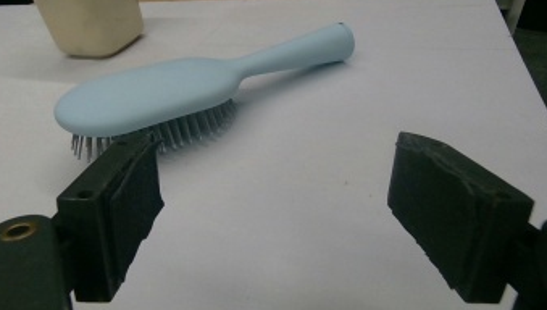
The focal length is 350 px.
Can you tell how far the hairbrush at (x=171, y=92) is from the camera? 0.204 m
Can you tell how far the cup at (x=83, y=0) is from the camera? 0.310 m
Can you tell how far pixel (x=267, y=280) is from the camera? 0.152 m
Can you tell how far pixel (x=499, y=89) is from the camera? 0.242 m
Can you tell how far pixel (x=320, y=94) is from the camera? 0.261 m
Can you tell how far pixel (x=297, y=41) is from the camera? 0.264 m
